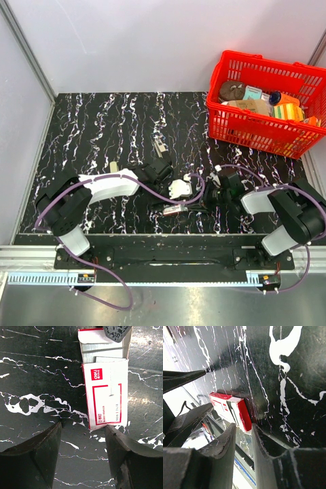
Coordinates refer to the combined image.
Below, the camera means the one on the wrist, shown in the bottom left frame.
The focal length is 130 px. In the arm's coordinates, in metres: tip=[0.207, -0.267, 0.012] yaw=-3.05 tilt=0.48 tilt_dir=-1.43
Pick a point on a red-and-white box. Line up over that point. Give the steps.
Red-and-white box: pixel (107, 397)
Where the gripper would land: (82, 424)
Error right in the picture ~ 0.024 m
Error up in the picture ~ 0.037 m
Picture right, in the arm's axes = (cos(yaw), sin(yaw)) = (cos(-3.05), sin(-3.05)) = (-0.996, -0.091)
Picture up, in the arm's axes = (-sin(yaw), cos(yaw)) = (0.091, -0.996)
Move = error right * picture right + error up * picture up = 0.024 * (-0.996, -0.091) + 0.037 * (0.091, -0.996) = (-0.021, -0.039) m
Goal = tip + move = (0.207, -0.267) + (-0.021, -0.039) = (0.186, -0.306) m
Distance to move = sqrt((-0.021)**2 + (-0.039)**2) = 0.044 m
Lined up before moving (within 0.02 m)? 0.044 >= 0.02, so no
